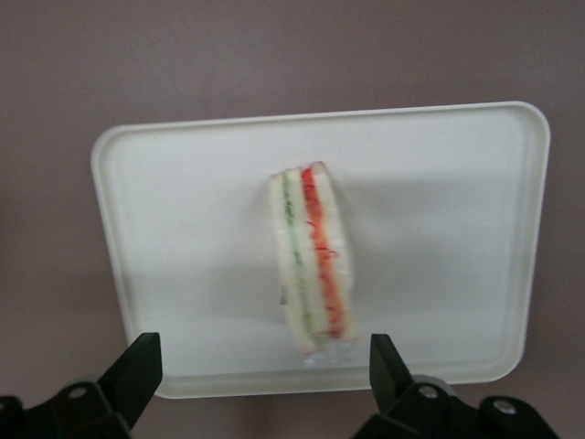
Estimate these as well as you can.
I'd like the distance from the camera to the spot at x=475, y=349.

around 350 mm

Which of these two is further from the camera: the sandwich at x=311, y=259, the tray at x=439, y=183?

the tray

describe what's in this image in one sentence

A wrapped sandwich sits on a white rectangular tray on a brownish surface, with two black gripper fingers at the bottom edge.

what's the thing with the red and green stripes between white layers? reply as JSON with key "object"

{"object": "sandwich"}

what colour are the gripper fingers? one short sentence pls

The gripper fingers are black.

